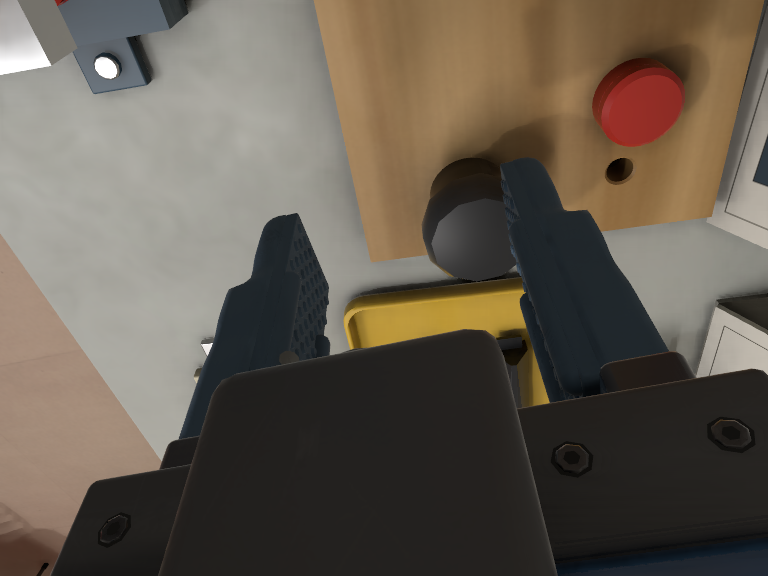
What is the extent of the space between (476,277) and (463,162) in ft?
0.16

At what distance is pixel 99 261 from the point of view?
28.5cm

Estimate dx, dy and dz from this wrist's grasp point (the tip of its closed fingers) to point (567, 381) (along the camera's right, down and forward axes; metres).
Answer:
(0.023, 0.032, -0.069)

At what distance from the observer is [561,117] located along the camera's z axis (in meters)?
0.22

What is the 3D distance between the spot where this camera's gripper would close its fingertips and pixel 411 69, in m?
0.08

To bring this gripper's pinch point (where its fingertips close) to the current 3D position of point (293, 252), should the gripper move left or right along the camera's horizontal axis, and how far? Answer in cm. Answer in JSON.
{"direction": "left", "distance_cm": 3.0}

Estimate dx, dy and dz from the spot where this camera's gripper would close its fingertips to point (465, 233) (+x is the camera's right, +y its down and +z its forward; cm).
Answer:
(2.4, -0.4, 4.9)

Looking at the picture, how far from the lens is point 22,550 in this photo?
7.089 feet

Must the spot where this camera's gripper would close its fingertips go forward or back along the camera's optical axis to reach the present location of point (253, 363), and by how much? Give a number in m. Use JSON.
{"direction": "back", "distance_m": 0.048}

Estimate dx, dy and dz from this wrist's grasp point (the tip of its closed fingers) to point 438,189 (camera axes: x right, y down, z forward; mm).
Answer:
(16, -24, 69)

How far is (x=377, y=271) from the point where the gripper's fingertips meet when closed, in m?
0.13

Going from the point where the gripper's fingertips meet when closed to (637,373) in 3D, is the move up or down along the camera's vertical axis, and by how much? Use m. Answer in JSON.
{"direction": "down", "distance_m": 0.029}

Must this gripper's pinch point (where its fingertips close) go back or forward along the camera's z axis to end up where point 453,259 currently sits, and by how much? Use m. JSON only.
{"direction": "forward", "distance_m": 0.058}

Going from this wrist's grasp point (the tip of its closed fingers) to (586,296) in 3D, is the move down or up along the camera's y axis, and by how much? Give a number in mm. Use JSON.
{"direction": "down", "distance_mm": 18}

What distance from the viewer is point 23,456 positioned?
1774 millimetres

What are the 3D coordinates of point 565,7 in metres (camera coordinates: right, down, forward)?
(0.064, -0.099, 0.195)

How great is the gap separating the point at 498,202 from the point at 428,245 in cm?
3.2

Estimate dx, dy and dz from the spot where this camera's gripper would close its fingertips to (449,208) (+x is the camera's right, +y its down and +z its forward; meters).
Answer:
(0.017, -0.013, 0.046)

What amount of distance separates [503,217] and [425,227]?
0.098ft

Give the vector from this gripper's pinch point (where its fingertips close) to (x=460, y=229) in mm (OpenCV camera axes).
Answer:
(22, -5, 49)
